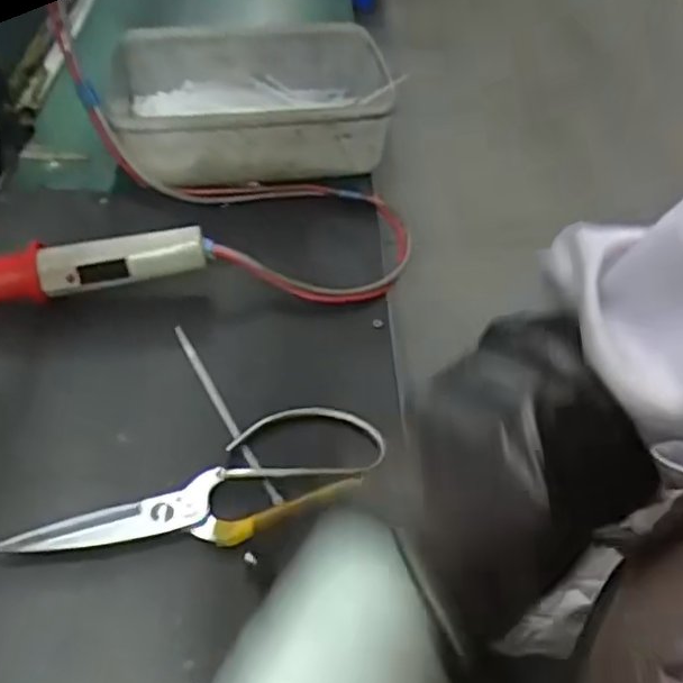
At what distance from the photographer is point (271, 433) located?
0.406 metres

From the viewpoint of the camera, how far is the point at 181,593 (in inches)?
13.12

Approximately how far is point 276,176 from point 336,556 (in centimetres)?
42.5

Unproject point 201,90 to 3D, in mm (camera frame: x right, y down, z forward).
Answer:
(-127, -228, 631)

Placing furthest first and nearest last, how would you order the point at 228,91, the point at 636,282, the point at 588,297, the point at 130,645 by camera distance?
the point at 228,91 > the point at 130,645 > the point at 588,297 > the point at 636,282

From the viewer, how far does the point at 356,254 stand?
0.520 metres

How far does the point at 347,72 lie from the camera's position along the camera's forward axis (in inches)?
24.81

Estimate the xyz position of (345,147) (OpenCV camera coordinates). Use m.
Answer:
(0.003, -0.155, 0.556)

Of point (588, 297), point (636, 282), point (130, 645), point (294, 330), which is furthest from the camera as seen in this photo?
point (294, 330)

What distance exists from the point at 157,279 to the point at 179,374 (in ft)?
0.228

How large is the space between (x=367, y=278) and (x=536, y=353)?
0.239m

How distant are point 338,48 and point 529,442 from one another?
19.04 inches

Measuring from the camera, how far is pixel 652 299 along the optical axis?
0.813 feet

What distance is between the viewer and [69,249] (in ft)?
1.471

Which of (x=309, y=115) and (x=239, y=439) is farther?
(x=309, y=115)

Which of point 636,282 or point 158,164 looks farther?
point 158,164

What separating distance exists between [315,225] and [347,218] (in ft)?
0.090

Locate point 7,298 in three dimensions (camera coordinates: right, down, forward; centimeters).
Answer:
(-21.4, -2.8, 44.4)

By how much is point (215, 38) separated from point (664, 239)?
473mm

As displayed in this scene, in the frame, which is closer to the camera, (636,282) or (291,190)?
(636,282)

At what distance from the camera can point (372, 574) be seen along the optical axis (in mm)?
182

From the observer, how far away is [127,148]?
52.3cm

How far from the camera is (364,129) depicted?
54.4cm
